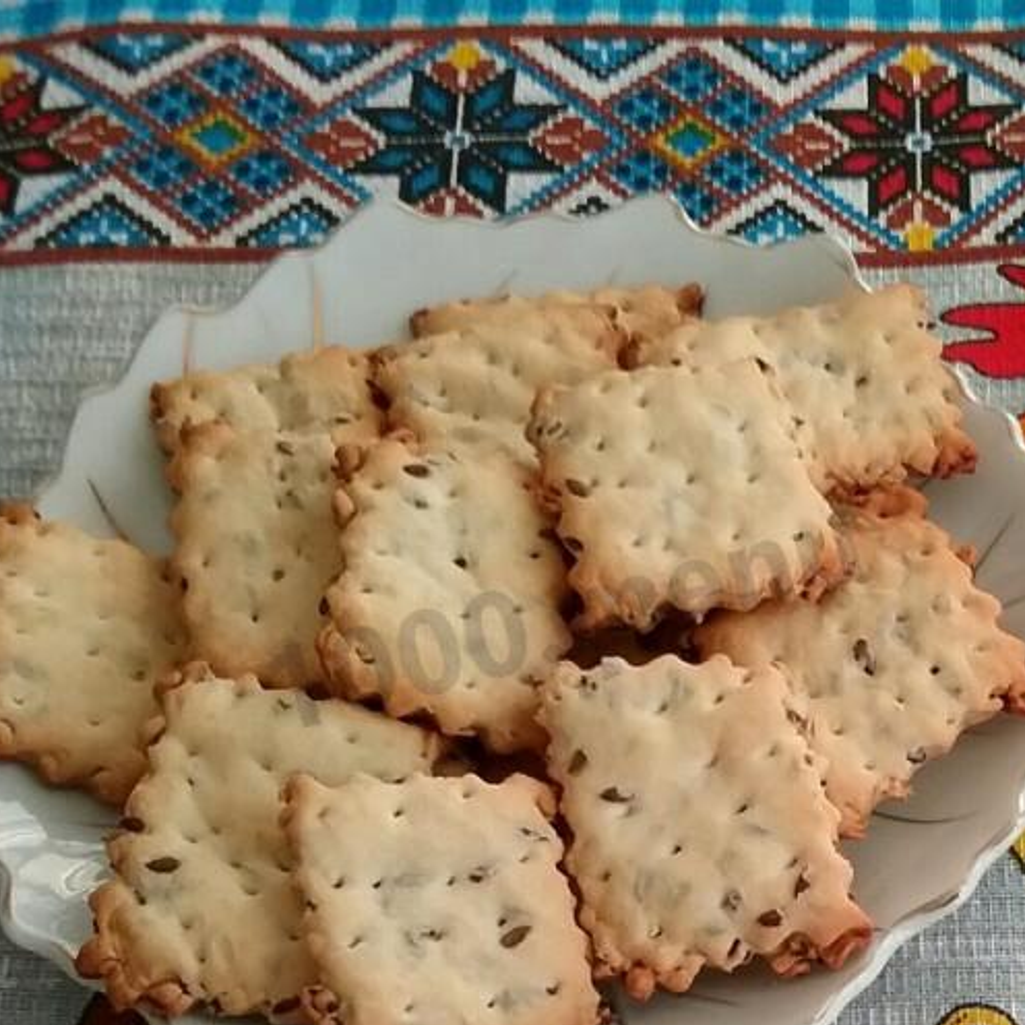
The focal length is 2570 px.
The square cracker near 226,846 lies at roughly 18.2 inches from the camera.
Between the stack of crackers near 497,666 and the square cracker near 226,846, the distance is 2.3 inches.
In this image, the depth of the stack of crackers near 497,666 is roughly 18.7 inches.
